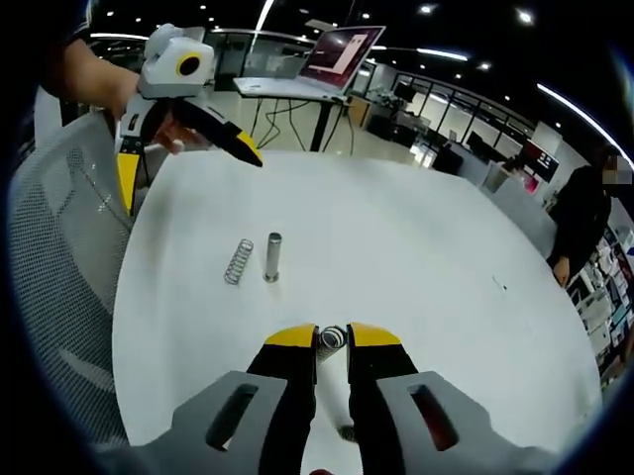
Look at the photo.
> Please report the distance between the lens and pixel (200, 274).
Somewhere near 18.5 centimetres.
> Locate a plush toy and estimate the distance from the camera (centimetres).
I don't see a plush toy.
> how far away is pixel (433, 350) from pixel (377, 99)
It's about 549.3 centimetres.
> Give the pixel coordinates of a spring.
(332, 343)
